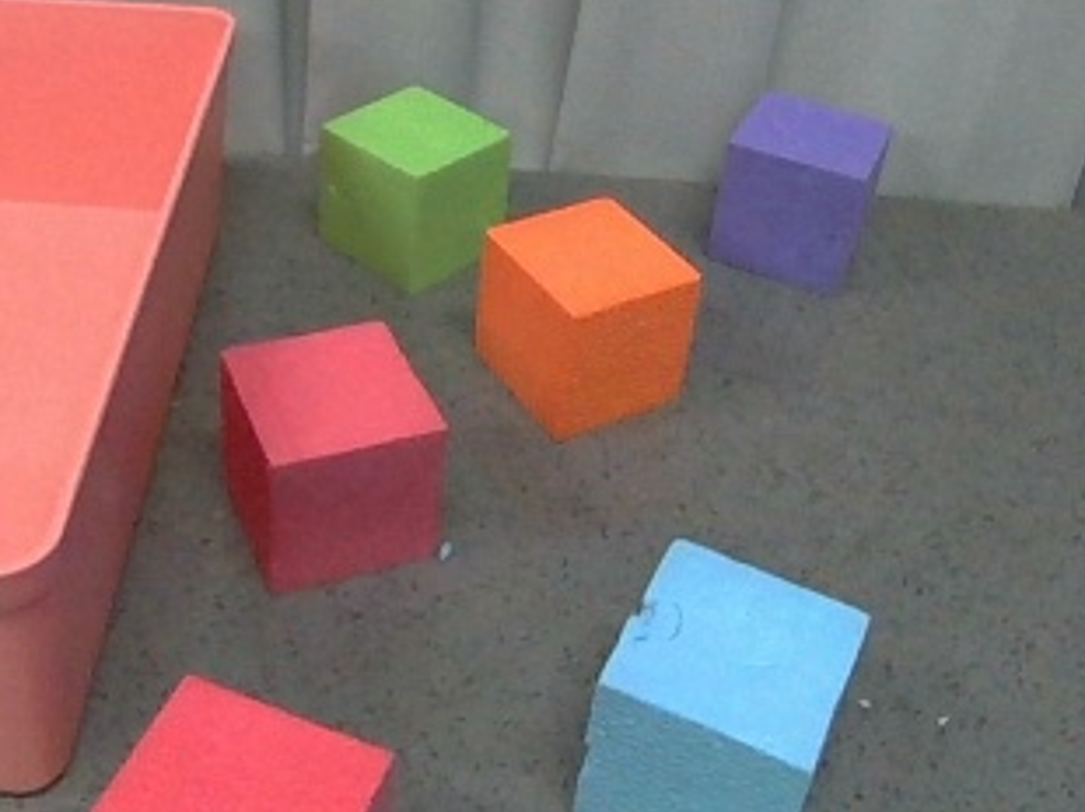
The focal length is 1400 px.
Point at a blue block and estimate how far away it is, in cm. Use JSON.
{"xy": [726, 677], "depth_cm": 36.7}
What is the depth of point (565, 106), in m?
0.69
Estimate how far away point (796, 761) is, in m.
0.35
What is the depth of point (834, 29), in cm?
67.1
